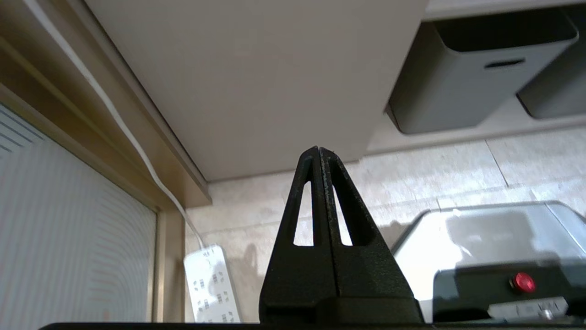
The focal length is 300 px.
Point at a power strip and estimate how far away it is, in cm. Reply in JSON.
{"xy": [212, 296], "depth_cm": 67.7}
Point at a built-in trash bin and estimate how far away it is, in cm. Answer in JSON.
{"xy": [477, 56], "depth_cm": 54.2}
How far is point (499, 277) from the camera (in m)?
0.458
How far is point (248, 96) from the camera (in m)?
0.494
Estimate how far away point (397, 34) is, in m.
0.426
